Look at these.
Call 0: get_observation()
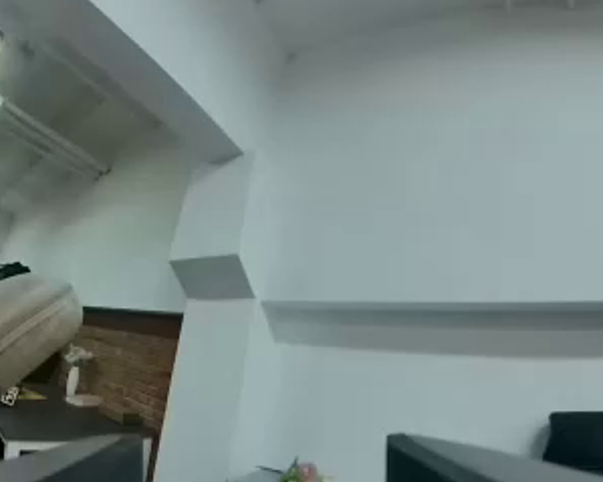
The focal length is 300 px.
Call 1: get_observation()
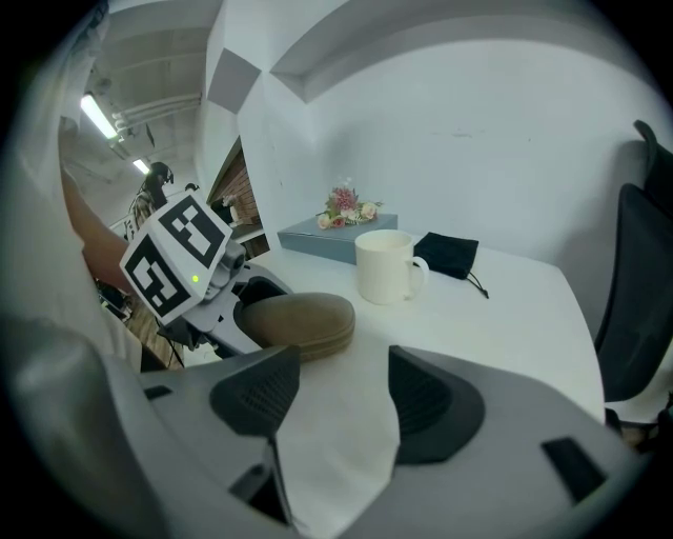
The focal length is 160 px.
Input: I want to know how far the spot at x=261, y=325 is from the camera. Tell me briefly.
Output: Depth: 0.5 feet.
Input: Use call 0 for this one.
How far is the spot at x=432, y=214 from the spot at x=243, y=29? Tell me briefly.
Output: 4.6 feet or so.
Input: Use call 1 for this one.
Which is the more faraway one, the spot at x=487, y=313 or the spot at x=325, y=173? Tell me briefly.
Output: Looks like the spot at x=325, y=173.
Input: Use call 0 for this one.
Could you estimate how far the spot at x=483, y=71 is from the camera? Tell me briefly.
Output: Depth: 4.2 feet.
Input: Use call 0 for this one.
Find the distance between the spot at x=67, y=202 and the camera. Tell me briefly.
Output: Roughly 9.8 feet from the viewpoint.
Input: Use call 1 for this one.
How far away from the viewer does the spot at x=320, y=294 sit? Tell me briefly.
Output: The depth is 0.7 feet.
